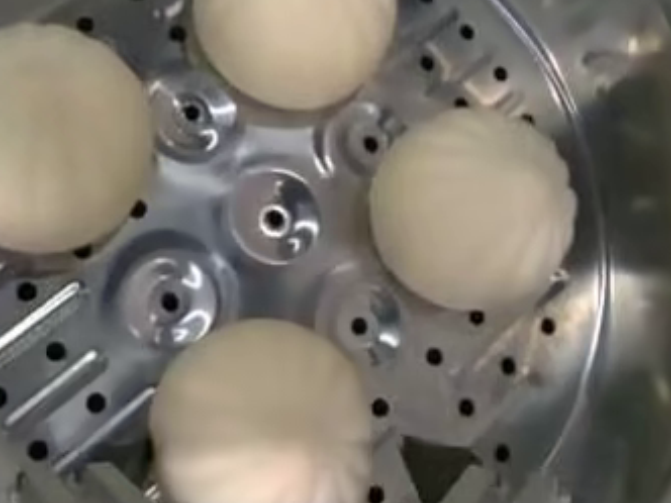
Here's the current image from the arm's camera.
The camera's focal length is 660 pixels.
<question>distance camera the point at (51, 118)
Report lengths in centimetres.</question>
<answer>roughly 19.5 cm</answer>
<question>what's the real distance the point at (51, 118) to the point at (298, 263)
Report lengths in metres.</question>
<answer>roughly 0.100 m</answer>
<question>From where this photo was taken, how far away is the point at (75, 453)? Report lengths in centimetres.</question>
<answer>roughly 21.3 cm</answer>
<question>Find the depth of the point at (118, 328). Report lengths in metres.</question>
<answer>roughly 0.226 m</answer>
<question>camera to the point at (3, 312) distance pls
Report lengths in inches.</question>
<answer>roughly 8.5 in</answer>
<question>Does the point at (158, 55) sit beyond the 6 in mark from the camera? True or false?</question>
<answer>true</answer>
